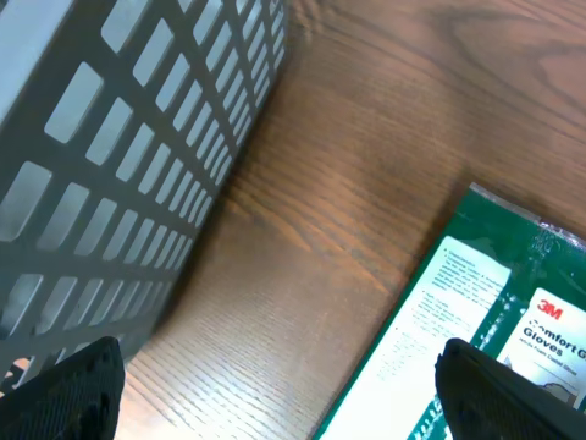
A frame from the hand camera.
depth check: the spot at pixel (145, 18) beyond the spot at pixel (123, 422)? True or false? False.
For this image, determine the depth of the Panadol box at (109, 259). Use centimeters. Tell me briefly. I don't see the Panadol box anywhere in the frame.
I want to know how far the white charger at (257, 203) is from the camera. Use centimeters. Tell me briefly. This image doesn't seem to have a white charger in it.
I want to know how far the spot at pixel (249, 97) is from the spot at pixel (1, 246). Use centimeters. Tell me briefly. approx 21.8 centimeters
